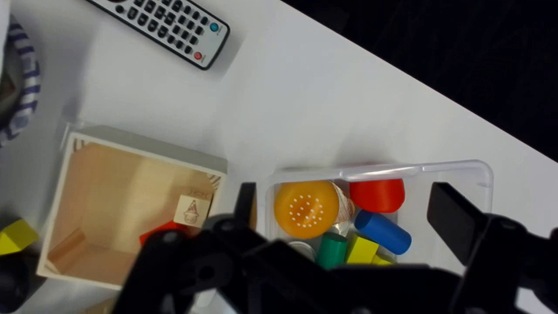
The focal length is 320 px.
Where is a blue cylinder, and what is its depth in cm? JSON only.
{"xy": [376, 227], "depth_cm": 35.2}
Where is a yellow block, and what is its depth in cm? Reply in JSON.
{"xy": [363, 247], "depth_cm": 36.4}
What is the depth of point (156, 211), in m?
0.342
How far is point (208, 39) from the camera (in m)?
0.304
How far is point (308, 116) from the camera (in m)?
0.351
